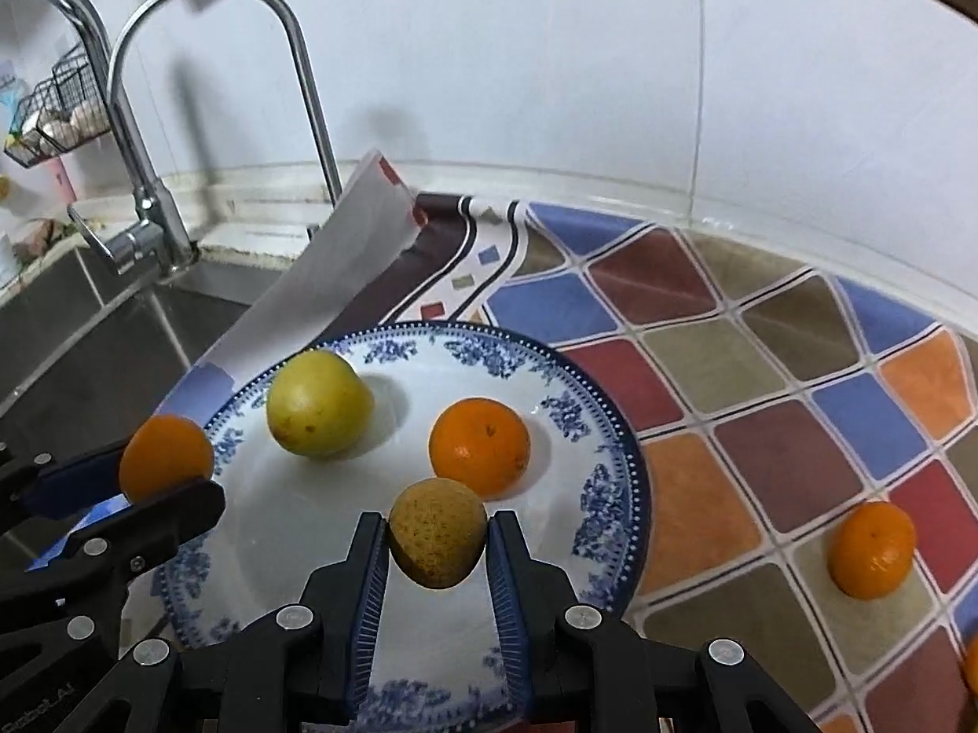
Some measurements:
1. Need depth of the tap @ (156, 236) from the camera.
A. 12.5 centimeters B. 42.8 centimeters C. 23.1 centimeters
B
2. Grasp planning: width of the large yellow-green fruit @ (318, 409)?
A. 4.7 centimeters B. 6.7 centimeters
A
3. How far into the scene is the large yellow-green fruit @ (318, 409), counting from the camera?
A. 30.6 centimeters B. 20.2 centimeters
B
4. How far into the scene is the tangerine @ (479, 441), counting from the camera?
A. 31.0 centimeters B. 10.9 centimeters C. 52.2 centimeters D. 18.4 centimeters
D
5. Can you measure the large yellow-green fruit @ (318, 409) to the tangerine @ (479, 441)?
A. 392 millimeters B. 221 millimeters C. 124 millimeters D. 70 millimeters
D
